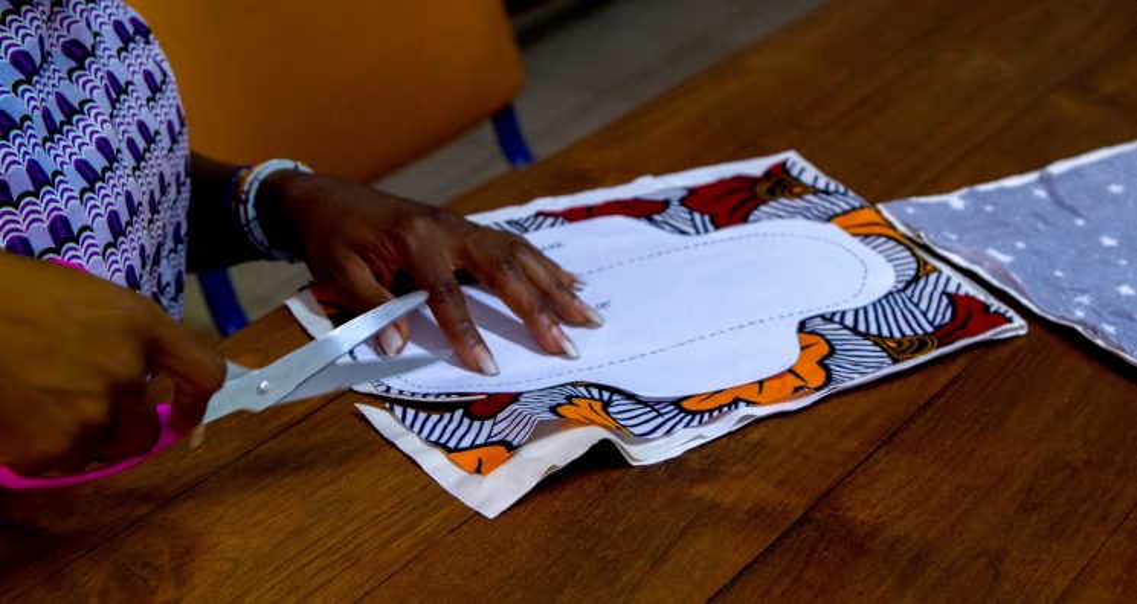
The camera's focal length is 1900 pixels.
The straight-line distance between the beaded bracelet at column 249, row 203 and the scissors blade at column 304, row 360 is 24.8 cm.
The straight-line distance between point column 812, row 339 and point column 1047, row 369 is 11.5 cm.
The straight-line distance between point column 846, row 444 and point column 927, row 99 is 33.2 cm.
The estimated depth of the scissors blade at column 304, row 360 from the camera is 87.1 cm.
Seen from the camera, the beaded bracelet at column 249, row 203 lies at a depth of 109.6 cm.
